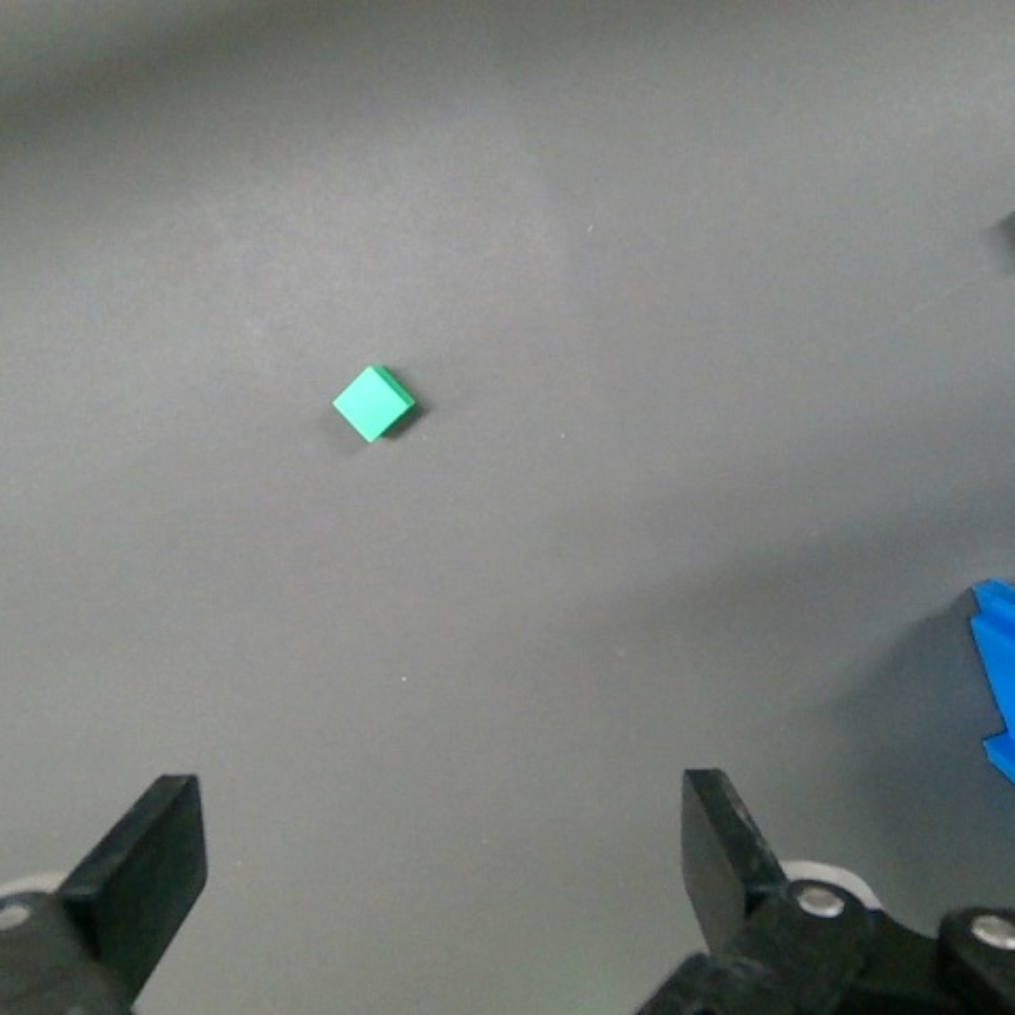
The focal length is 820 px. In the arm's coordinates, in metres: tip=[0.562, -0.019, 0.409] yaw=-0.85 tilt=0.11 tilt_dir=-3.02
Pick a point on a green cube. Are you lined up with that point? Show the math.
Green cube: at (375, 400)
Spot straight below the gripper: (518, 500)
Offset right in the picture ≈ -0.094 m
Offset up in the picture ≈ 0.072 m
Picture right, in the arm's axes = (cos(yaw), sin(yaw)) = (cos(-0.85), sin(-0.85)) = (0.660, -0.751)
Picture up, in the arm's axes = (-sin(yaw), cos(yaw)) = (0.751, 0.660)
Move = offset right × picture right + offset up × picture up = -0.094 × (0.660, -0.751) + 0.072 × (0.751, 0.660) = (-0.008, 0.118) m
New position = tip + move = (0.562, -0.019) + (-0.008, 0.118) = (0.554, 0.099) m
Length of the move = √((-0.008)² + 0.118²) = 0.118 m
Lined up (within 0.02 m)? 0.118 ≥ 0.02, so no
